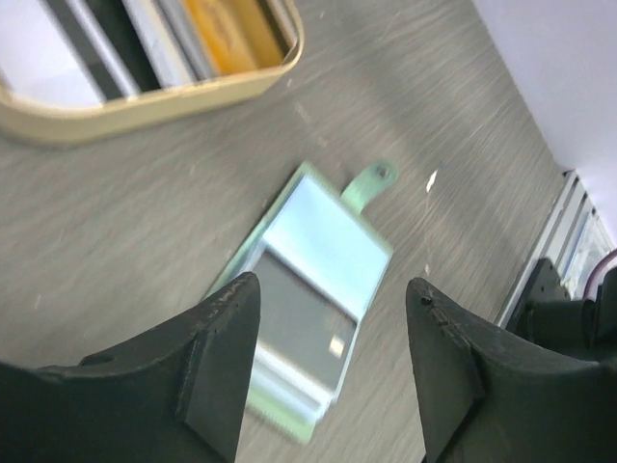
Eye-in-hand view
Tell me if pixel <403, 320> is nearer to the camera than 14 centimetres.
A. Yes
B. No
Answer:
B
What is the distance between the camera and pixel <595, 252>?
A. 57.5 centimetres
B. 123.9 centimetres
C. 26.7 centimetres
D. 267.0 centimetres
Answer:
A
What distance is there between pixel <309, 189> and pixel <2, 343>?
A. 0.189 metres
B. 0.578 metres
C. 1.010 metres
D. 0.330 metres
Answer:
A
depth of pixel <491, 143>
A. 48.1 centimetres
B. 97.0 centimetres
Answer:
A
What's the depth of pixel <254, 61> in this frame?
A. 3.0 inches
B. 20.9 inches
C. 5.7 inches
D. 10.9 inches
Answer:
D
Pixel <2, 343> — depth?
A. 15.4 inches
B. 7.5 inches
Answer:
B
